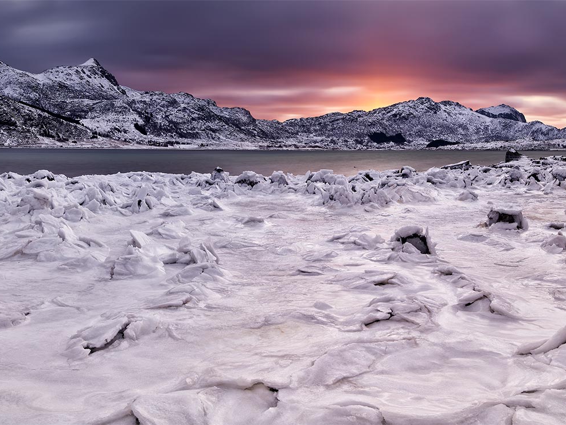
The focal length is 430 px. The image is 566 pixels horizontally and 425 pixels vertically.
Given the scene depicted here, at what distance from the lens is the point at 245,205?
13995 mm

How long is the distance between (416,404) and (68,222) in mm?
8618

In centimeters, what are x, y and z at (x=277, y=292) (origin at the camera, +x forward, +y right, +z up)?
(526, -8, -97)

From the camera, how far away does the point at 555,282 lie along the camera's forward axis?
5536 millimetres

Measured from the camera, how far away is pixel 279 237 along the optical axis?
8694 mm

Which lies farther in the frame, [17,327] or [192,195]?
[192,195]

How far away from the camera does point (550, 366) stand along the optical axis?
3.06m

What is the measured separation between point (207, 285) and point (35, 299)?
1.97 meters

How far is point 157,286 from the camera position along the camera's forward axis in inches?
210

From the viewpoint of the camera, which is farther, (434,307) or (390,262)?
(390,262)

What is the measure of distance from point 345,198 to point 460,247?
211 inches

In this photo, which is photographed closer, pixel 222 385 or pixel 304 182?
pixel 222 385

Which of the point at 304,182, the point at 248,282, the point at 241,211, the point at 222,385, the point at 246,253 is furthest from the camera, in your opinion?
the point at 304,182

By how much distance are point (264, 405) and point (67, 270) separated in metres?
4.34

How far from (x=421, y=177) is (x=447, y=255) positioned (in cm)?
1173

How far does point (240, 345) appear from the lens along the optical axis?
12.2 ft

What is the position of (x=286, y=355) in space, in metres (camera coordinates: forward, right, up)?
(3.48, 0.02, -1.15)

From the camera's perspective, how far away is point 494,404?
2.58 m

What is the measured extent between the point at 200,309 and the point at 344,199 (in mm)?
8797

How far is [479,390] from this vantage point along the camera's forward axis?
2.84m

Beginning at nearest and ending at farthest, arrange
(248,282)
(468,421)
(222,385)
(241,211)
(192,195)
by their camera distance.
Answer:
(468,421) < (222,385) < (248,282) < (241,211) < (192,195)

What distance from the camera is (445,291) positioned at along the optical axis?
5122 mm

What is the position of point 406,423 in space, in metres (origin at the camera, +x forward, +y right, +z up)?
(2.44, 0.68, -1.17)
